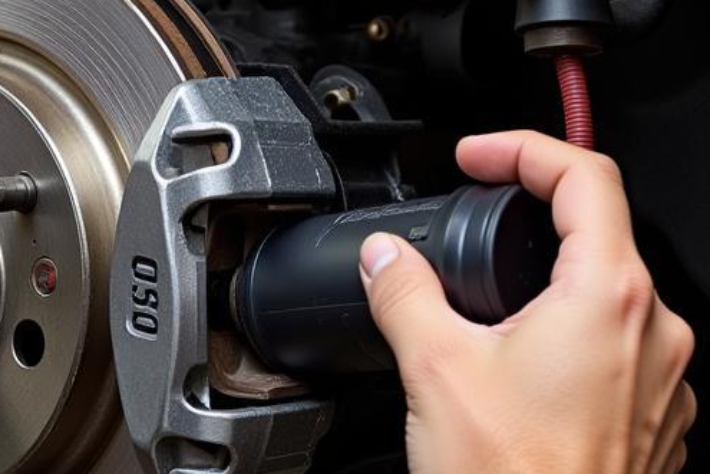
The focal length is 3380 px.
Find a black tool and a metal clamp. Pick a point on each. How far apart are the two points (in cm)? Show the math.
Black tool: pixel (329, 280), depth: about 135.3 cm
Metal clamp: pixel (172, 298), depth: about 138.0 cm
Offset in the image plane: about 6.3 cm
Depth offset = 138.0 - 135.3 = 2.7 cm
Total distance = sqrt(offset in the image plane^2 + depth offset^2) = sqrt(6.3^2 + 2.7^2) = 6.9 cm
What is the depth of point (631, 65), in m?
1.52
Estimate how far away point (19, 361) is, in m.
1.48
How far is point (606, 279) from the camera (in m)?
1.18
